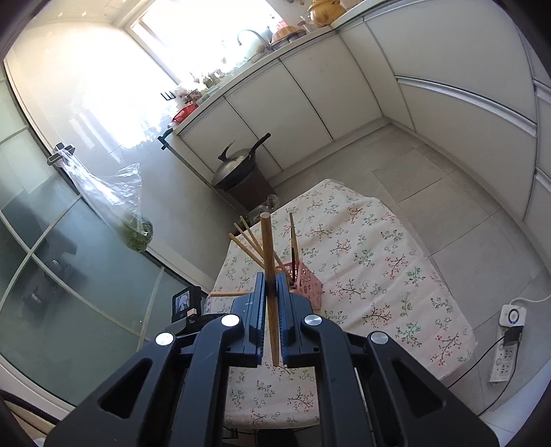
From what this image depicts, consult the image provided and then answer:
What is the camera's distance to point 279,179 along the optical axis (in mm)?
1473

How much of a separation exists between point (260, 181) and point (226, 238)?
1.269 ft

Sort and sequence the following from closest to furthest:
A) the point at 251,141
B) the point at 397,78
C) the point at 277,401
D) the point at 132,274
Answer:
the point at 277,401 → the point at 132,274 → the point at 397,78 → the point at 251,141

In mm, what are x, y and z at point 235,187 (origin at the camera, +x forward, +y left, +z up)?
(1170, 207, 227)

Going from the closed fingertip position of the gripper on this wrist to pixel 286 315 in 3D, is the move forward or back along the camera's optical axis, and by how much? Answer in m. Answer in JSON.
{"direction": "back", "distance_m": 0.044}

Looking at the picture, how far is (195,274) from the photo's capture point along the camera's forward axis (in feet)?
2.38

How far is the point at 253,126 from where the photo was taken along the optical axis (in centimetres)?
120.9

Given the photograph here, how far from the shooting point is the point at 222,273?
2.374 ft

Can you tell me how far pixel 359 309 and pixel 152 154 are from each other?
1.12 m

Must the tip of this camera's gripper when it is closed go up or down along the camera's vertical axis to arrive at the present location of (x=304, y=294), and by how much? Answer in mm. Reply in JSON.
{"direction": "down", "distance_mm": 90}

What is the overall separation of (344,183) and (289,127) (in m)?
0.50

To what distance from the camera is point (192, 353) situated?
0.219 feet

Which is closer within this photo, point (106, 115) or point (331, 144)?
point (106, 115)

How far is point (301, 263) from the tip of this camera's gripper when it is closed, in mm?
286

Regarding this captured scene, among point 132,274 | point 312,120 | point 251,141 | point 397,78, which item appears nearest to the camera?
point 132,274

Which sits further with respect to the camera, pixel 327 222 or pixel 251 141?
pixel 251 141

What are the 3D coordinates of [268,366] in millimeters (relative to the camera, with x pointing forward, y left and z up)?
(390, 9, -303)

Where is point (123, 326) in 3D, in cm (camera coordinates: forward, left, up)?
(39.6, 37.8, -25.2)

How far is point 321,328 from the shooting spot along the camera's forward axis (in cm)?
7.5

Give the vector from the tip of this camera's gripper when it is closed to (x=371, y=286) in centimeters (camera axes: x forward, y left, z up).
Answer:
(24.9, -19.7, -8.1)

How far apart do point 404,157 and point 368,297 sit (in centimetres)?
89.5

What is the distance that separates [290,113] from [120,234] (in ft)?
3.69

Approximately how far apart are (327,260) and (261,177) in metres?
0.85

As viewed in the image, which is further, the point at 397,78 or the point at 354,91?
the point at 354,91

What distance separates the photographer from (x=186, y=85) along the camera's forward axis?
4.743 feet

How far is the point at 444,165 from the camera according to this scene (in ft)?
2.31

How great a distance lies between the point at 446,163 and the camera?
2.303ft
